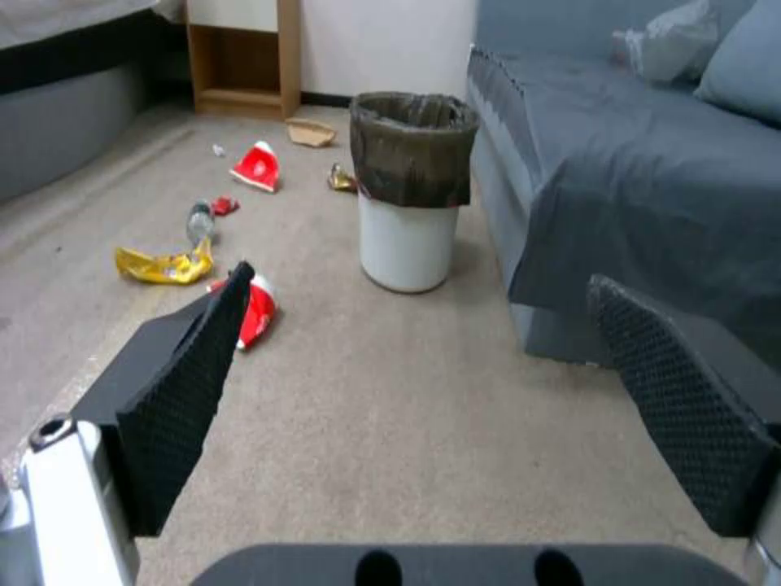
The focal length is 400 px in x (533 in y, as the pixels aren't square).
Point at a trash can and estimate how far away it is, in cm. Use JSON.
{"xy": [410, 141], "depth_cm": 68.0}
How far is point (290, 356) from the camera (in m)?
0.66
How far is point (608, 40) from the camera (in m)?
1.60
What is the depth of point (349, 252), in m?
0.93
